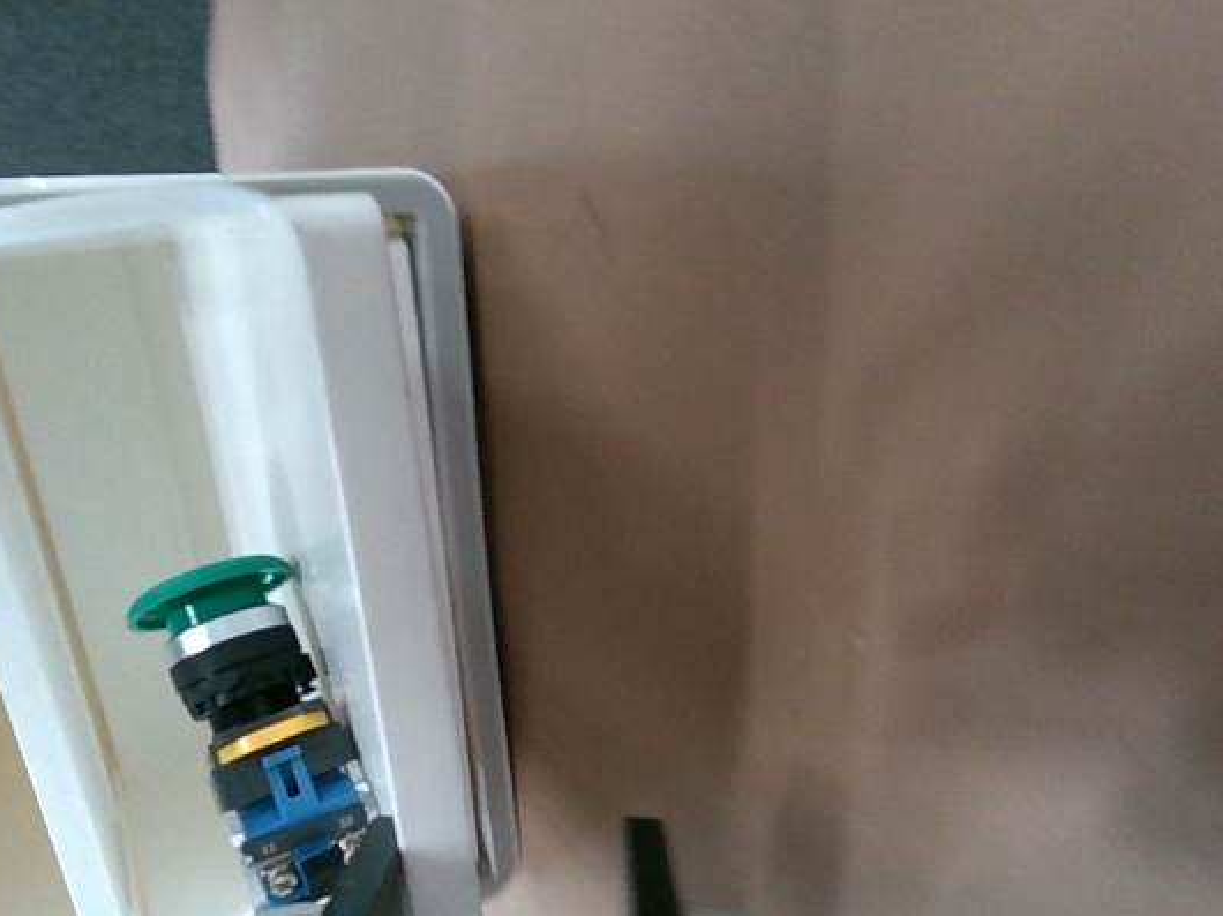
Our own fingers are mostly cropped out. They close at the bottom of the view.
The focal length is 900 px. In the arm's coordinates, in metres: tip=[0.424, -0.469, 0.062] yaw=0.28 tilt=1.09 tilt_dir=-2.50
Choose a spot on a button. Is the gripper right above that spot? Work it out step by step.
Button: pixel (257, 714)
Spot straight below the gripper: (516, 899)
Gap right in the picture ≈ -0.069 m
Gap up in the picture ≈ 0.012 m
Picture right, in the arm's axes = (cos(yaw), sin(yaw)) = (cos(0.28), sin(0.28)) = (0.961, 0.276)
Picture up, in the arm's axes = (-sin(yaw), cos(yaw)) = (-0.276, 0.961)
Move = gap right × picture right + gap up × picture up = -0.069 × (0.961, 0.276) + 0.012 × (-0.276, 0.961) = (-0.070, -0.008) m
Goal = tip + move = (0.424, -0.469) + (-0.070, -0.008) = (0.354, -0.477) m
Length of the move = √((-0.070)² + (-0.008)²) = 0.070 m
Lined up (within 0.02 m)? 0.070 ≥ 0.02, so no
